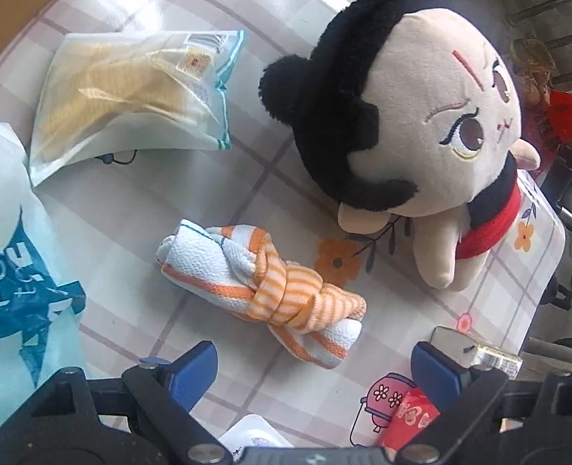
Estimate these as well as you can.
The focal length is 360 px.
(1) Could you work out the distance between the surface at (492, 55) and the checked tablecloth at (195, 204)?
Solution: 0.210m.
(2) what depth is the knotted orange-and-white towel roll at (263, 287) at
Solution: 0.193m.
(3) Give the depth of the checked tablecloth at (195, 204) relative to the camera.
Solution: 0.229m.
(4) For the plush doll at (413, 126) and the surface at (122, 437), which is farther from the camera?
Solution: The plush doll at (413, 126).
(5) Guess how far the surface at (177, 314) is from the lens.
Solution: 0.228m.
